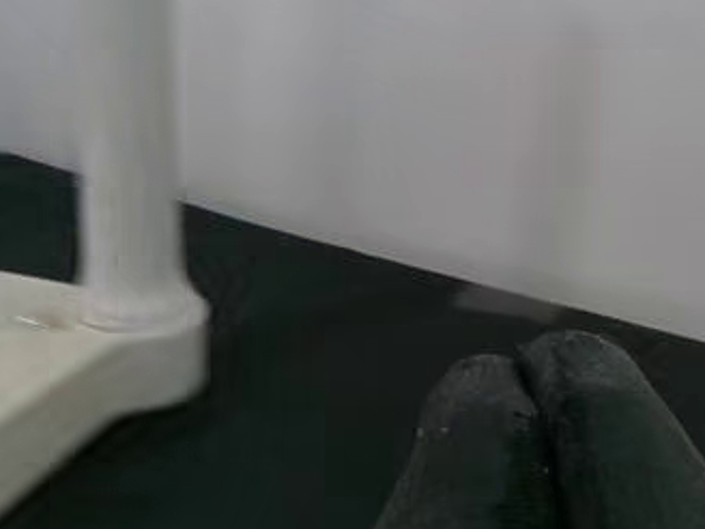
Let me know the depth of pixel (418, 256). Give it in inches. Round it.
24 in
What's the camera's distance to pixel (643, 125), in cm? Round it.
53 cm
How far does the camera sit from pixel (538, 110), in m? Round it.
0.55 m
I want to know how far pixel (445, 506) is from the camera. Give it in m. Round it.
0.07 m
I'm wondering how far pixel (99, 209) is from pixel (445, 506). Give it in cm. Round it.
33 cm
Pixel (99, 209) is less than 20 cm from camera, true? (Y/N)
N
